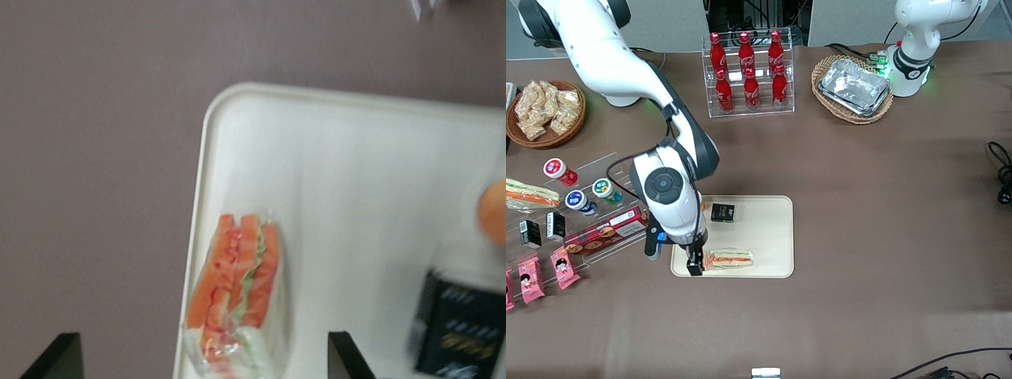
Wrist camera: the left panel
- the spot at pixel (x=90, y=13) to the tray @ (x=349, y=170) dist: 9.1 in
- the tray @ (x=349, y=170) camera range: 12.1 in
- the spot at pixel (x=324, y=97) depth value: 12.0 in
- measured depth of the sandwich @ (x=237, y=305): 11.5 in
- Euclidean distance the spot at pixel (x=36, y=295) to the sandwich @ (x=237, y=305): 7.1 in
